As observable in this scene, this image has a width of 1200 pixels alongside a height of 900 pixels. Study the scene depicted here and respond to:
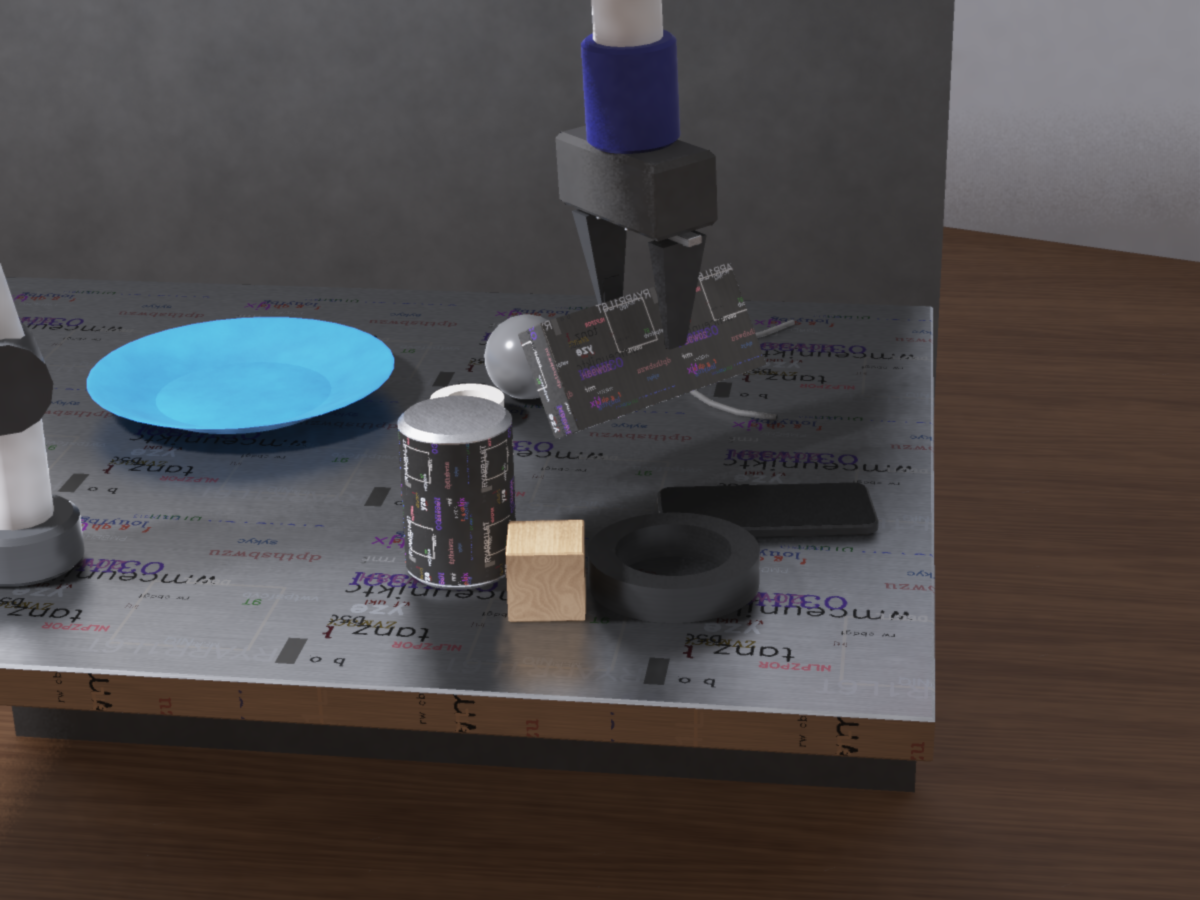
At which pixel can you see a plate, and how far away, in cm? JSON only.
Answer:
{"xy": [240, 374], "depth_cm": 173.2}

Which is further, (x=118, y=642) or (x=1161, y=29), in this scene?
(x=1161, y=29)

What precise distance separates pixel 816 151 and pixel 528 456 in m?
0.605

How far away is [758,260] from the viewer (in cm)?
209.4

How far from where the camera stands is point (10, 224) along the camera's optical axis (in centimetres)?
219.2

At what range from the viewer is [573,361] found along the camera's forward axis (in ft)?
4.913

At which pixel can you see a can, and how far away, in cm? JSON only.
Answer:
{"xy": [456, 490], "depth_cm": 135.2}

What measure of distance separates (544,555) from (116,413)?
0.445m

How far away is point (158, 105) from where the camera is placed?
211.7 cm

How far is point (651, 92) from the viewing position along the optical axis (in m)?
1.436

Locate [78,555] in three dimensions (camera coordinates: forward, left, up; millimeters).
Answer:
(1422, 349, -71)

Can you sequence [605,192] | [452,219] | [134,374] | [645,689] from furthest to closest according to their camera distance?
[452,219]
[134,374]
[605,192]
[645,689]

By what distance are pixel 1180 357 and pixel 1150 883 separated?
1.511 metres

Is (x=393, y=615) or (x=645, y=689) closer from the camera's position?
(x=645, y=689)

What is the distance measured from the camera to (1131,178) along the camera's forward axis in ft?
12.895

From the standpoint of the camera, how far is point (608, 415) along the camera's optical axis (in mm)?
1504

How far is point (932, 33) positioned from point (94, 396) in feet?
2.800

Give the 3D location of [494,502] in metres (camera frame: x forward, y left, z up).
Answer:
(1.366, 0.068, -0.034)

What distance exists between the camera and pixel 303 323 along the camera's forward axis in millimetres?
1785
